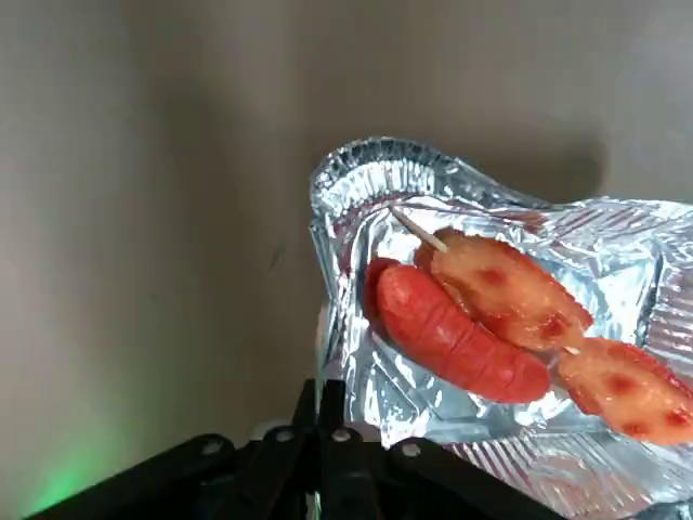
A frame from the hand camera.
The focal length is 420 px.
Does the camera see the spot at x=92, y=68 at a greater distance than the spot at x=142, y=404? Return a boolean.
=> False
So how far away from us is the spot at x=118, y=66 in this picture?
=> 8.1 inches.
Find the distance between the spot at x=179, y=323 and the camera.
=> 11.1 inches.
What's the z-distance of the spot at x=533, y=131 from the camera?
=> 8.8 inches.
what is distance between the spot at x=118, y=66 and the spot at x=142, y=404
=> 9.3 inches.
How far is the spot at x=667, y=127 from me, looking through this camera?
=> 8.8 inches.
